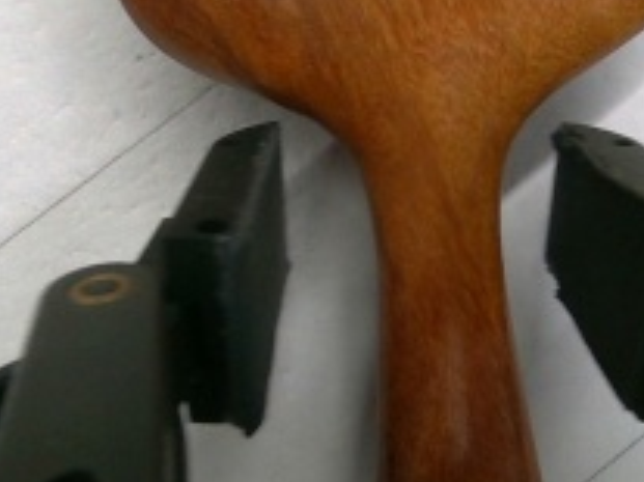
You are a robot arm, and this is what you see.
Given the point at (4, 88) and the point at (368, 54), return the one farther from the camera.
The point at (4, 88).
Give the depth of the point at (586, 35) relative to the camera.
Around 0.081 metres.
What is the distance between the camera and the point at (182, 290)?
Around 0.075 metres.
Checking: how far is the point at (185, 287) from my camera right now?
Around 0.075 metres.
What's the distance to the point at (166, 362) from the camera position?
Around 0.065 metres.
